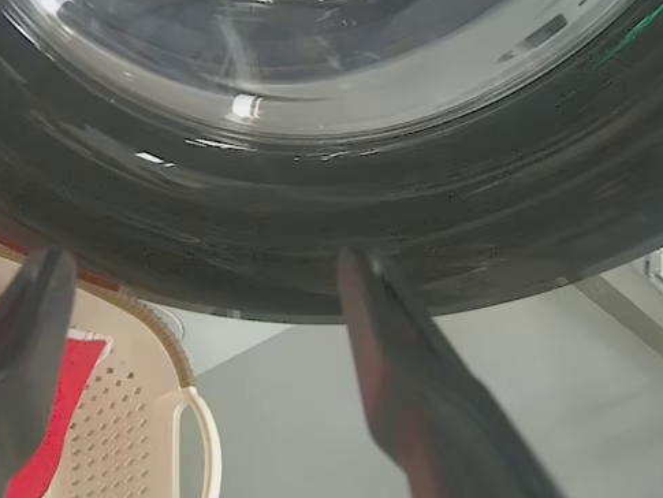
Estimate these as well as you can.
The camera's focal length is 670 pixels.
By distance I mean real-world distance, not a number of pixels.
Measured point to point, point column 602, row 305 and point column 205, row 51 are 181.2cm apart.
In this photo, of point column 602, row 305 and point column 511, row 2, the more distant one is point column 602, row 305.
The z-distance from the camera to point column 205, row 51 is 36.6cm.
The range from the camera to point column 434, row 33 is 39.8cm.
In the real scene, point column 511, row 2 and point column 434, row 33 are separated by 4.4cm, point to point.
